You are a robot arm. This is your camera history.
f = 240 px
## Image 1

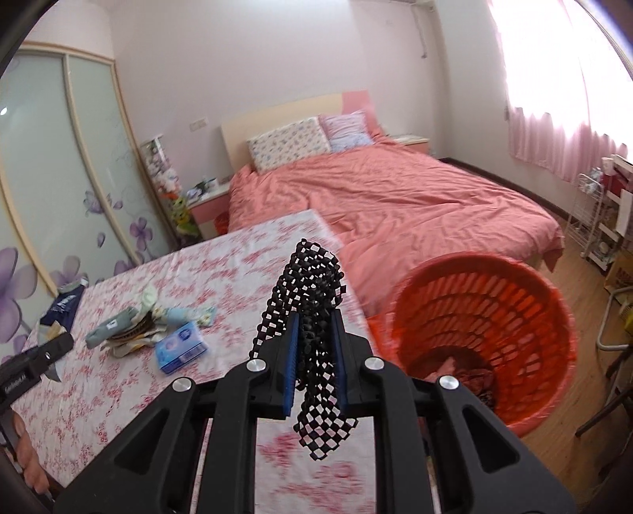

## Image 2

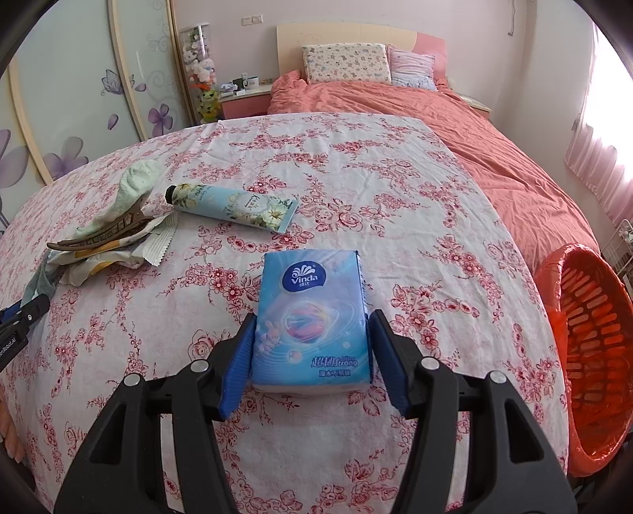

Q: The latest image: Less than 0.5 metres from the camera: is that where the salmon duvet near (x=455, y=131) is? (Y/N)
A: N
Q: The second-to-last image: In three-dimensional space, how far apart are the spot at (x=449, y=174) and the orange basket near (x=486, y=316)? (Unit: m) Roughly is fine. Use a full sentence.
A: The orange basket near (x=486, y=316) lies at a distance from the spot at (x=449, y=174) of about 1.19 metres.
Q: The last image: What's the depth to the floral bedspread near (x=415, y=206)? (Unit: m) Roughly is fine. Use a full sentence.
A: Relative to the camera, the floral bedspread near (x=415, y=206) sits at a depth of 0.20 metres.
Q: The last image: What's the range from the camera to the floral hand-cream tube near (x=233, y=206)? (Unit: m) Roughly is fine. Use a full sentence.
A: From where the picture was taken, the floral hand-cream tube near (x=233, y=206) is about 0.17 metres away.
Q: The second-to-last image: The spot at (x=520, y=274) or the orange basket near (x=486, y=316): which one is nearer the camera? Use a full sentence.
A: Weighing the spot at (x=520, y=274) against the orange basket near (x=486, y=316) for camera distance, the nearer is the spot at (x=520, y=274).
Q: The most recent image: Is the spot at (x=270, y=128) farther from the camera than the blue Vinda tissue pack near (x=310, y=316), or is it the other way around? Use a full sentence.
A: Between the blue Vinda tissue pack near (x=310, y=316) and the spot at (x=270, y=128), the one that lies farther from the camera is the spot at (x=270, y=128).
